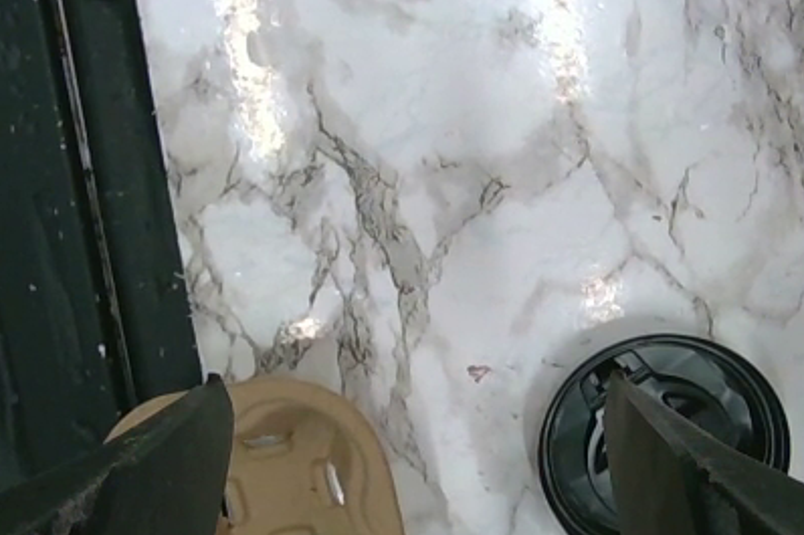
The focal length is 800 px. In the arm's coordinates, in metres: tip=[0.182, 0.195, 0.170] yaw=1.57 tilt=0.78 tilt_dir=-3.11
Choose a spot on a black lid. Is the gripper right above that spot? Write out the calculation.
Black lid: at (706, 380)
Spot straight below the gripper: (443, 315)
Error right in the image: about 0.100 m
Error up in the image: about -0.025 m
Image right, in the arm's axes = (cos(yaw), sin(yaw)) = (cos(1.57), sin(1.57)) = (0.001, 1.000)
Image up, in the arm's axes = (-sin(yaw), cos(yaw)) = (-1.000, 0.001)
Move = error right * image right + error up * image up = 0.100 * (0.001, 1.000) + (-0.025) * (-1.000, 0.001) = (0.025, 0.100) m
Goal = tip + move = (0.182, 0.195) + (0.025, 0.100) = (0.207, 0.295) m
Length of the move = sqrt(0.025^2 + 0.100^2) = 0.103 m
Lined up (within 0.02 m)? 0.103 >= 0.02, so no
